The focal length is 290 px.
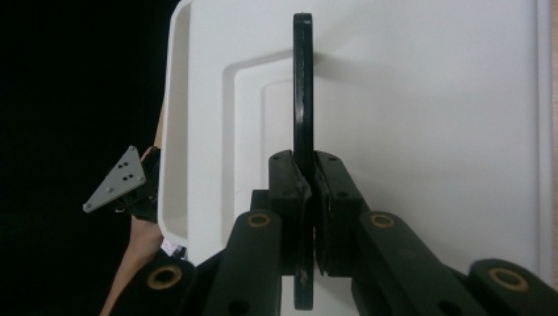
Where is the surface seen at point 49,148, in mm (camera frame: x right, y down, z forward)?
(-769, -32, 952)

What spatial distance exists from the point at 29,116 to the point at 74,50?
25.5 cm

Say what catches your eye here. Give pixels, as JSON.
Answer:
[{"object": "lid", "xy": [427, 99]}]

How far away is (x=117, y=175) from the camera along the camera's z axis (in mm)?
344

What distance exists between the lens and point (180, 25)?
296 mm

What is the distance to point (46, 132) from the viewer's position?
93.9cm

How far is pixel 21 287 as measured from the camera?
3.153 feet

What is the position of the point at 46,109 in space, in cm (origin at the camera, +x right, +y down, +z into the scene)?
(-75.8, -15.6, 92.8)

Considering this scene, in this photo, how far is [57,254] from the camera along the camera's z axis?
102.4 centimetres

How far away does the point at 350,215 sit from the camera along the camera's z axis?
76mm

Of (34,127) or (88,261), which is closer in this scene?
(34,127)

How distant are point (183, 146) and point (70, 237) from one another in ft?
3.412

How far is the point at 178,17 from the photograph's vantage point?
0.962ft

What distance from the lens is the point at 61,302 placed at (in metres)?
1.068

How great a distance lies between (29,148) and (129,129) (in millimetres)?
306

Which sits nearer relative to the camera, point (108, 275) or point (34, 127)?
point (34, 127)
